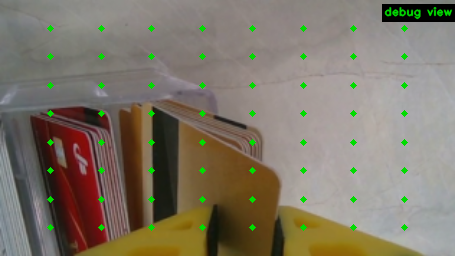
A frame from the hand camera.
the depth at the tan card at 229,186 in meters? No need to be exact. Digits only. 0.09
